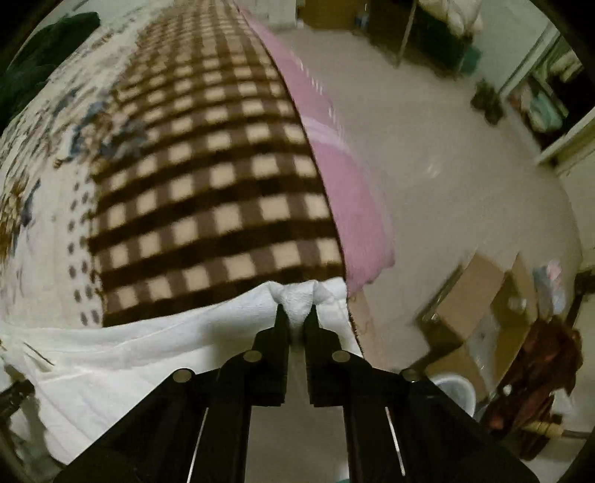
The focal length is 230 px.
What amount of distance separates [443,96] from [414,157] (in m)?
0.588

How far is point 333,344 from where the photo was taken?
0.279 ft

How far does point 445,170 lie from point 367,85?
0.475 meters

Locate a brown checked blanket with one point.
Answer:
(208, 193)

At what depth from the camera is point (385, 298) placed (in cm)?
59.8

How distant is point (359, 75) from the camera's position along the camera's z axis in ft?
2.465

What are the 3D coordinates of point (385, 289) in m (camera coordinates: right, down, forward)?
(0.249, 0.107, 0.601)

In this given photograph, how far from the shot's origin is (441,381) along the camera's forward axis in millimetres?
366

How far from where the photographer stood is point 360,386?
2.36 inches

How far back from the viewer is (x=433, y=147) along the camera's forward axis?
701 mm

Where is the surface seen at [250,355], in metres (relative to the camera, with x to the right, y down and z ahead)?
(-0.016, 0.037, 0.074)

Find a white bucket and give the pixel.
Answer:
(457, 389)

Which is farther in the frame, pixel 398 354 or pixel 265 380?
pixel 398 354

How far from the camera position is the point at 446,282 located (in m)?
0.605

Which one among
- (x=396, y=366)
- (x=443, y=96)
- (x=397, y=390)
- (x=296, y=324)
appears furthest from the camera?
(x=443, y=96)

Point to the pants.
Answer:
[148, 349]

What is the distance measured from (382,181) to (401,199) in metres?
0.083

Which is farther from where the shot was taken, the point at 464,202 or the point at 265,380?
the point at 464,202

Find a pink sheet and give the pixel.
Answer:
[346,178]

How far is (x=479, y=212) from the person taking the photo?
0.666m

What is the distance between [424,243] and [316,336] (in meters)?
0.659
